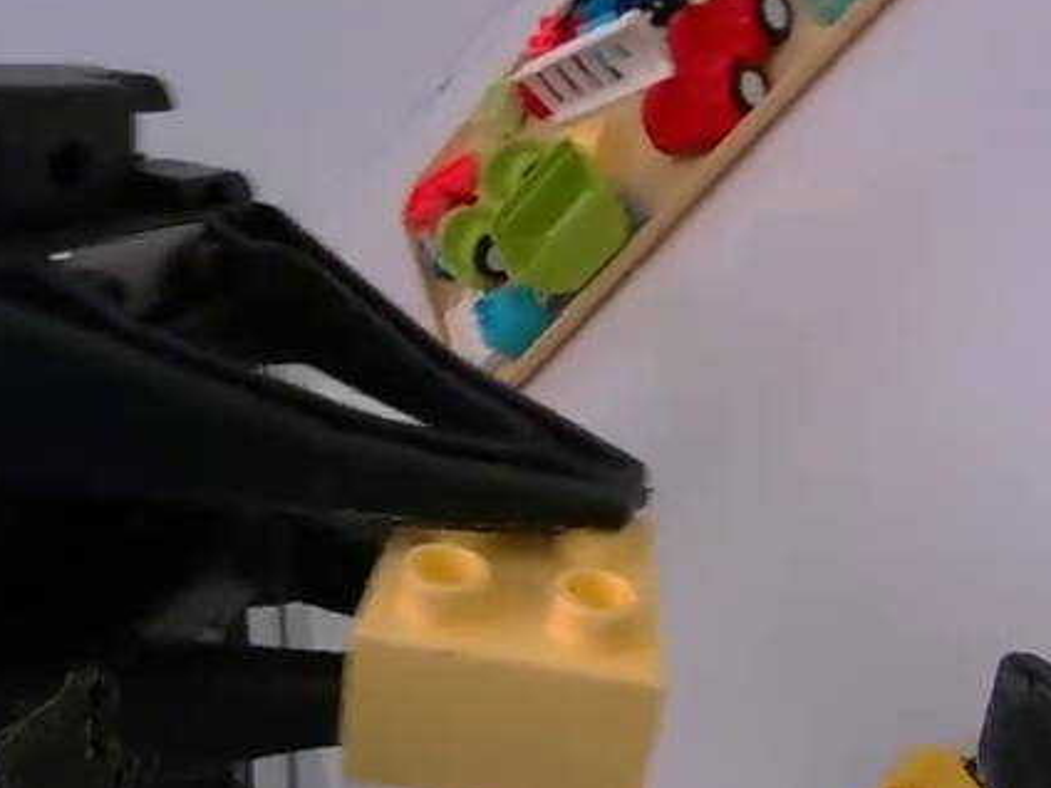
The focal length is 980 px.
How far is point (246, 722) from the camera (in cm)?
11.5
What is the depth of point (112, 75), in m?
0.147
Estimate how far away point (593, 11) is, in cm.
58.4
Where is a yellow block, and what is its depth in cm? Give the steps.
Pixel: (504, 704)
Edge pixels: (345, 670), (663, 670)
Apparent size = 663 - 345 = 318 px
Real size ≈ 3.2 cm
Distance = focal length × real size / apparent size = 980 × 3.2 / 318 = 9.9 cm
